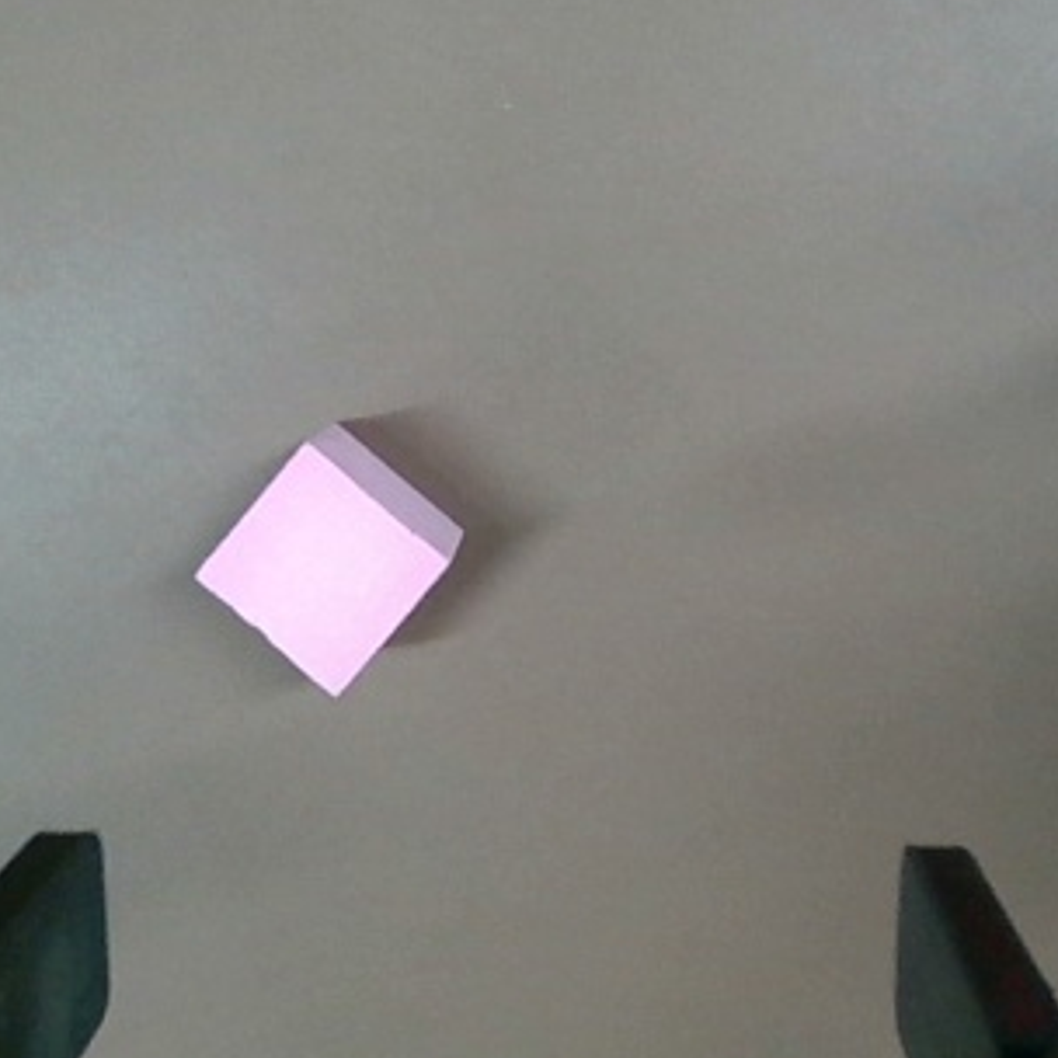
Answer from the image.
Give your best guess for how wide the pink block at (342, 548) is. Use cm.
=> 6.0 cm
